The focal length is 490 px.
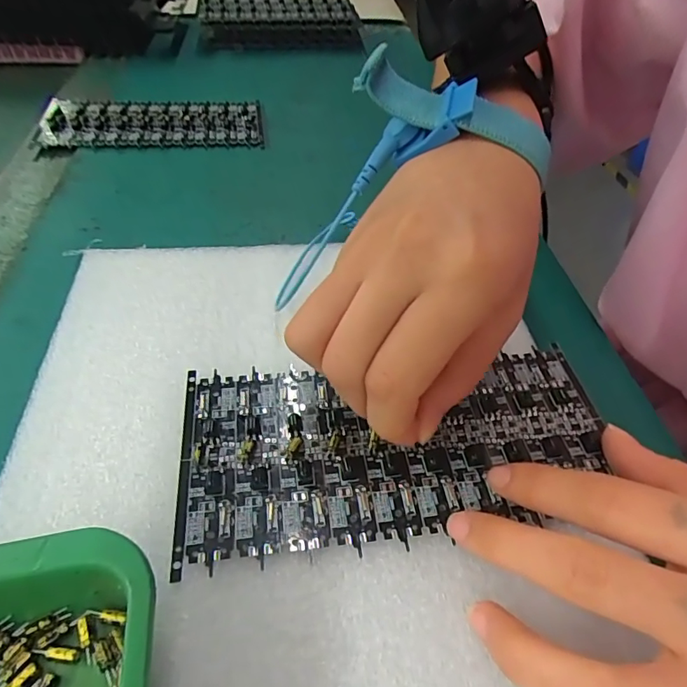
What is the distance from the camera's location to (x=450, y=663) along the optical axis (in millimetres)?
142

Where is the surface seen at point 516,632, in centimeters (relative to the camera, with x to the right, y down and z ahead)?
(4.6, 7.7, 13.1)

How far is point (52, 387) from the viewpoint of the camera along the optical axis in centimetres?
19.9

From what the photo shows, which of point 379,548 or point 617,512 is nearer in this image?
point 617,512

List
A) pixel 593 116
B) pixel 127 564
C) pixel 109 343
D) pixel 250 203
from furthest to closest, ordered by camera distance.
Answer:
1. pixel 250 203
2. pixel 593 116
3. pixel 109 343
4. pixel 127 564

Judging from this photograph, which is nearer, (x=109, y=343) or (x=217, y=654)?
(x=217, y=654)

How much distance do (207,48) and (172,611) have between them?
1.829 ft

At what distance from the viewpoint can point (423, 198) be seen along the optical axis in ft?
0.533

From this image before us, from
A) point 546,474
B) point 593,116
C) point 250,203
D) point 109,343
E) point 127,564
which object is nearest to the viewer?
point 127,564

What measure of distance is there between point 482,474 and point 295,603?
0.079 m

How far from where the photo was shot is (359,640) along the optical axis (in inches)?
5.69

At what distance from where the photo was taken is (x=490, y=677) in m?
0.140

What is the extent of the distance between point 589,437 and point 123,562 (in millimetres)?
168

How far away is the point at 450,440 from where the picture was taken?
0.190 meters

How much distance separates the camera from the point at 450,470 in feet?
0.596

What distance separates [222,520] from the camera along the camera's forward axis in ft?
0.538

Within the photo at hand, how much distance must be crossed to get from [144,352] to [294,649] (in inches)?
5.27

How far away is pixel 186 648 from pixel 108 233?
232 mm

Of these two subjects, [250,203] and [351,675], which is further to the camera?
[250,203]

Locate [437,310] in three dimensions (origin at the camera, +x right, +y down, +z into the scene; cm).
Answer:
(2.7, -1.0, 14.2)

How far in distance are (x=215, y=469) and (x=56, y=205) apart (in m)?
0.224

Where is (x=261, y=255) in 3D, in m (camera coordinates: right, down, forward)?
(-0.045, -0.048, 0.266)

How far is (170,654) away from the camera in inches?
5.46
